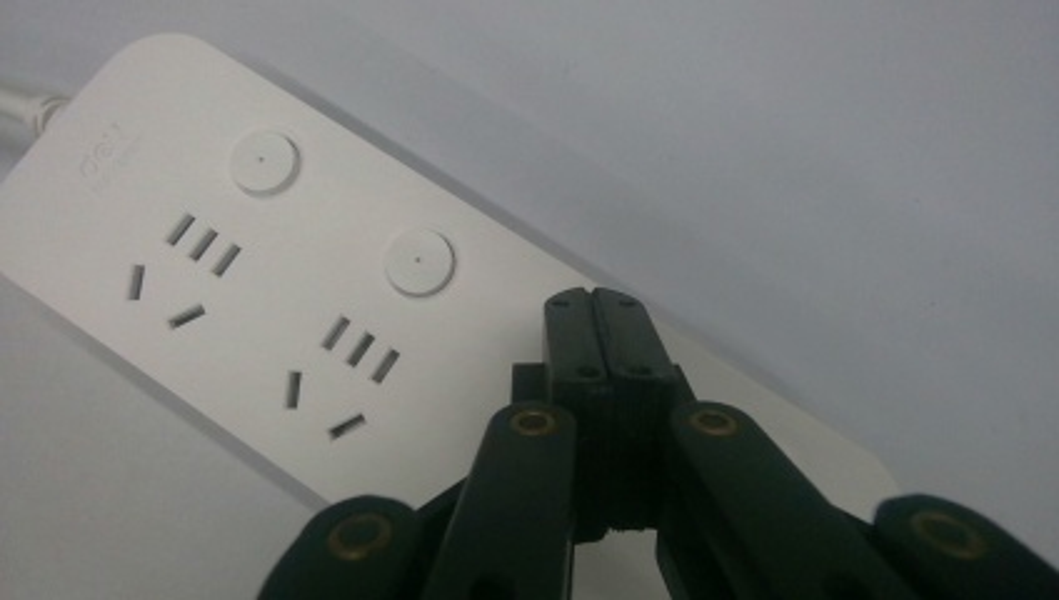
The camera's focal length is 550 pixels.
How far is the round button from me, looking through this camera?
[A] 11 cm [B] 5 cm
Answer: [A] 11 cm
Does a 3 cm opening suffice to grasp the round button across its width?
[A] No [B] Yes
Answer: [B] Yes
